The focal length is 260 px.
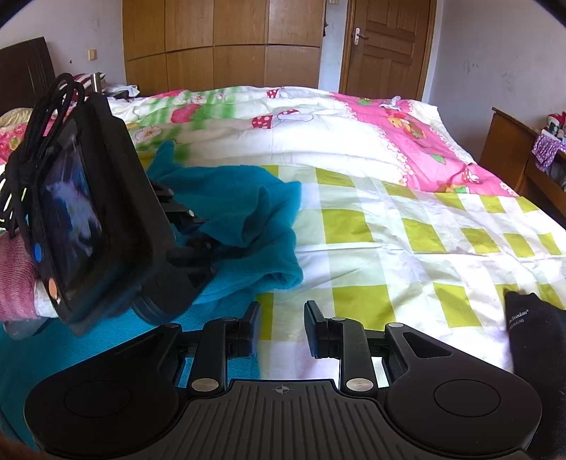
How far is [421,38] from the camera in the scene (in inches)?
69.68

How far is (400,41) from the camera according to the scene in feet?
6.035

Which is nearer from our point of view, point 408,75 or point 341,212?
point 341,212

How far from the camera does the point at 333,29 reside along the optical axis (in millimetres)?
1830

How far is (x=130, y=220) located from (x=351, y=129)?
45.5 cm

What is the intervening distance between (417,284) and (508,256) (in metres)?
0.205

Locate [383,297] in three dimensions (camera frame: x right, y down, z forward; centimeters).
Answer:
(9.3, 5.1, 23.2)

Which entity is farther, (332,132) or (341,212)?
(332,132)

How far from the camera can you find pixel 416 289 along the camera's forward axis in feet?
0.775

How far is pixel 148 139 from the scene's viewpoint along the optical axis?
0.462 meters

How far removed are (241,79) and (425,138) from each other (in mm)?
1681

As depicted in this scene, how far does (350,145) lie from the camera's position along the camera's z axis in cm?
44.0

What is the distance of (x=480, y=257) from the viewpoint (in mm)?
284

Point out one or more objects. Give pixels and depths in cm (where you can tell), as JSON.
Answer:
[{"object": "quilt", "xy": [389, 227], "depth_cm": 31.3}, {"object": "wooden dresser", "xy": [513, 151]}, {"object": "wooden wardrobe", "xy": [218, 45], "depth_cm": 156.7}, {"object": "pink sleeve", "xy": [14, 279]}, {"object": "black sock", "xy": [533, 336]}]

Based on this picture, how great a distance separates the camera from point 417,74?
2.064 metres

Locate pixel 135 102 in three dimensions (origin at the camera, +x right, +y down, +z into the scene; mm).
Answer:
(-517, -492, 714)

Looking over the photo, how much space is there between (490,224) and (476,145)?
1.820m

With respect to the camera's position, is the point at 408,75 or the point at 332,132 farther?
the point at 408,75
